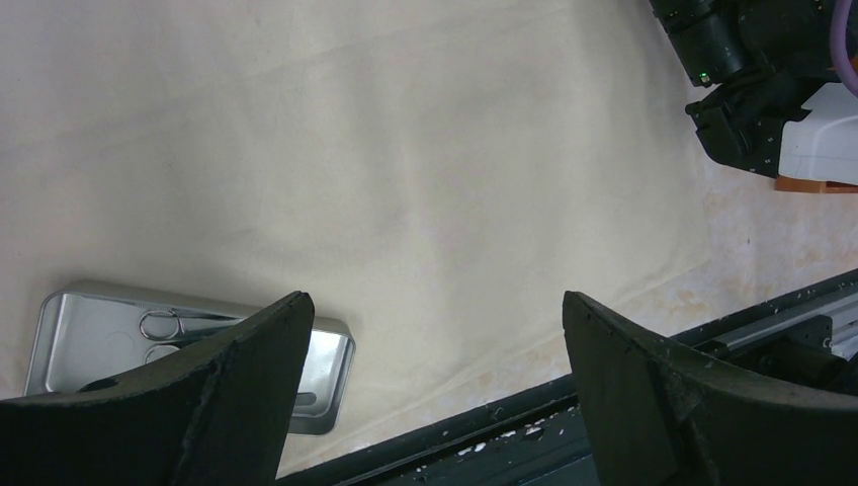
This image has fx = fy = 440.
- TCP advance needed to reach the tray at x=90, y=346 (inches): 2.3
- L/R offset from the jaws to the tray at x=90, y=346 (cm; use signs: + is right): -24.2
